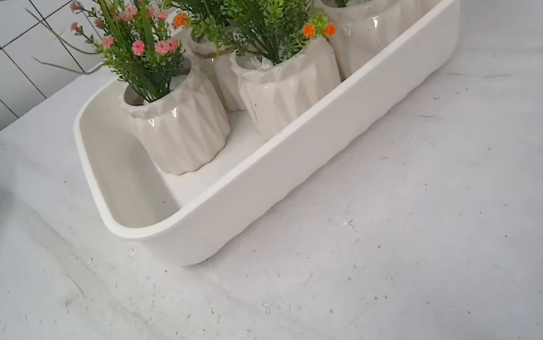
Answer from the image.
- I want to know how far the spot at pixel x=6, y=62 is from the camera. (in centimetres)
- Around 63.3 centimetres.
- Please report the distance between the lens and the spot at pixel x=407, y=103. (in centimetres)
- The camera is 35.2 centimetres from the spot at pixel x=407, y=103.
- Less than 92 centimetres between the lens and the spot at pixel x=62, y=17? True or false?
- true
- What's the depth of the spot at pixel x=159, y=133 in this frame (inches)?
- 14.1 inches.
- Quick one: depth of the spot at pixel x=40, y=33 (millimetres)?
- 638 millimetres or so.
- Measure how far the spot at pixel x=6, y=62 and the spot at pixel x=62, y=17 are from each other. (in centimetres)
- approx 12.0 centimetres
